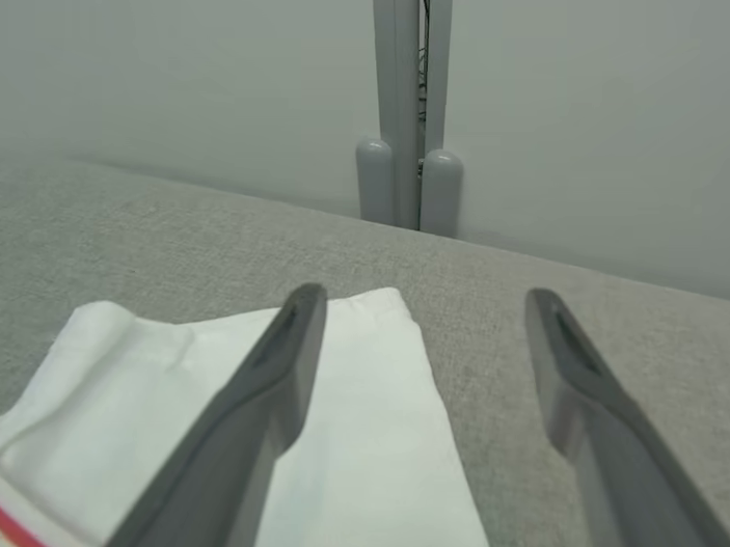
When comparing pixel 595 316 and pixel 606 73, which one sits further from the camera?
pixel 606 73

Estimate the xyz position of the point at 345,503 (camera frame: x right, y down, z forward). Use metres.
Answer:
(-0.005, 0.066, 0.148)

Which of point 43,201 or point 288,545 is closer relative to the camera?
point 288,545

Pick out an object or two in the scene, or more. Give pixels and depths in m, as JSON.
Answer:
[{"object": "sleeve", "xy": [376, 465], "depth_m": 0.156}, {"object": "upright post", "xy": [400, 60], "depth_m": 0.434}]

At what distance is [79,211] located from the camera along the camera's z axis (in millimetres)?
272

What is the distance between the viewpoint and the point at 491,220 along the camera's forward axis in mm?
515

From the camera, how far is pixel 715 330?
20.2 cm

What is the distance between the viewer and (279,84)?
49.1 cm

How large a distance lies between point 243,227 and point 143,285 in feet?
0.182

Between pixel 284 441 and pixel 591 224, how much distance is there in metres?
0.451

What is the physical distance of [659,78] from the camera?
357 mm

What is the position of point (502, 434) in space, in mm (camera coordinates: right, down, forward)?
(45, 53, 164)

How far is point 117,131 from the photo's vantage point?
614mm

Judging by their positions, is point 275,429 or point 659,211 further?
point 659,211

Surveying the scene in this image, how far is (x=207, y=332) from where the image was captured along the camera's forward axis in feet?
0.666

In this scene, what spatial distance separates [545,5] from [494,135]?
11.5 centimetres

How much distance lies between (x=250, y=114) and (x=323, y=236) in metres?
0.321

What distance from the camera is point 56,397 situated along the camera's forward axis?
7.04 inches
